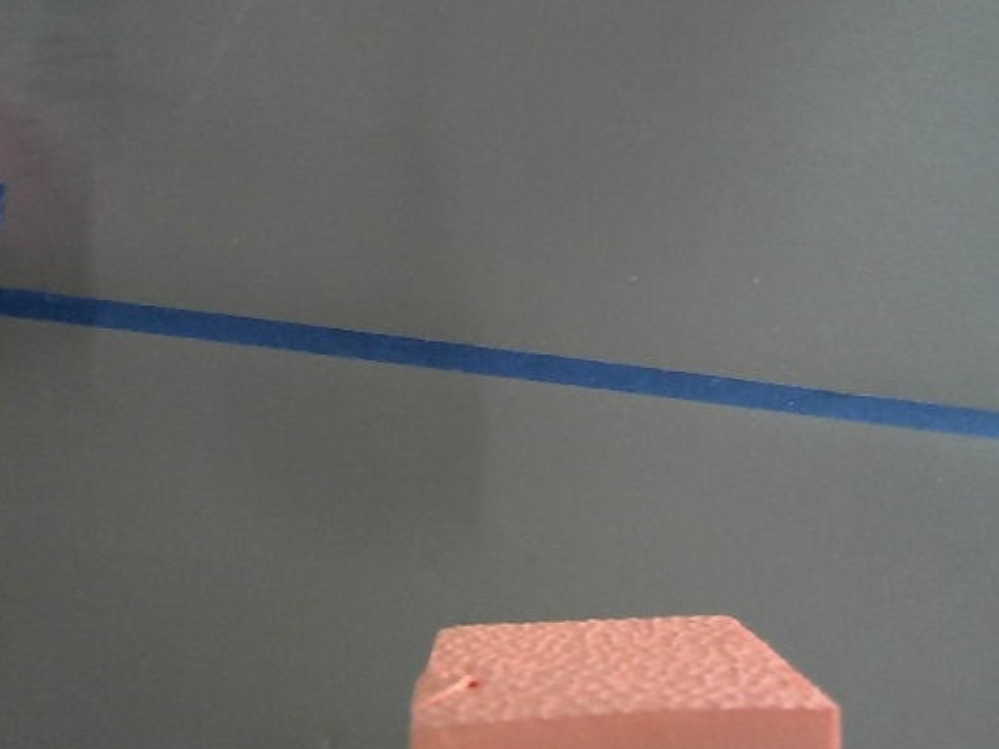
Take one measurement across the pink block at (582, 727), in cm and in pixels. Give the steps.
Physical span ≈ 5.5 cm
Edge pixels: (412, 727), (839, 727)
Span in pixels = 839 - 412 = 427 px
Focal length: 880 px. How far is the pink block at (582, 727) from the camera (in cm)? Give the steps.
Depth = focal length * physical span / span in pixels = 880 * 5.5 / 427 = 11.3 cm
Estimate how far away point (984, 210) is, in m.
0.307
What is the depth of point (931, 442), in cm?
30.0
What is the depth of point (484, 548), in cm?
29.4
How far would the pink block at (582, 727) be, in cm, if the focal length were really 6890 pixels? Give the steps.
Depth = focal length * physical span / span in pixels = 6890 * 5.5 / 427 = 88.7 cm
